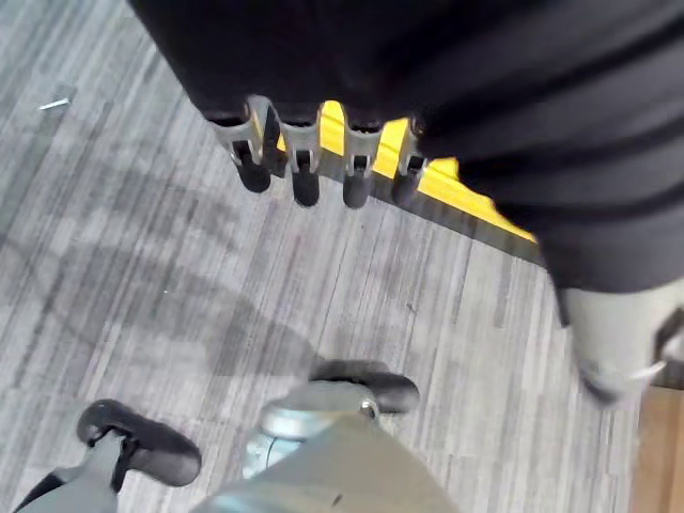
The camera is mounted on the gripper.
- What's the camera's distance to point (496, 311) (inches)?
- 30.0in.
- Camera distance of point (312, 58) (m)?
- 0.071m.
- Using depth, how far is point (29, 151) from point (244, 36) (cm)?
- 68.1cm.
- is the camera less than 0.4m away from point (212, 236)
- No.
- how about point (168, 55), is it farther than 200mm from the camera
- No.
